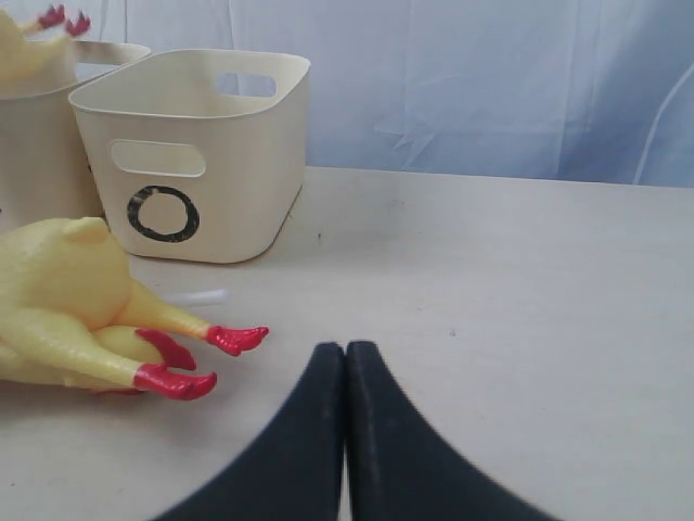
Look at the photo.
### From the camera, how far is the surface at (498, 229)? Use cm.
57.0 cm

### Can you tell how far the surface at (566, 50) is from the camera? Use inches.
27.7 in

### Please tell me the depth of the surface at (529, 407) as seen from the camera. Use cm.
36.2 cm

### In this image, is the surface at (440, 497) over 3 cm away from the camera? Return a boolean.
true

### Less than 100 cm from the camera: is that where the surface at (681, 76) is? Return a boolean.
true

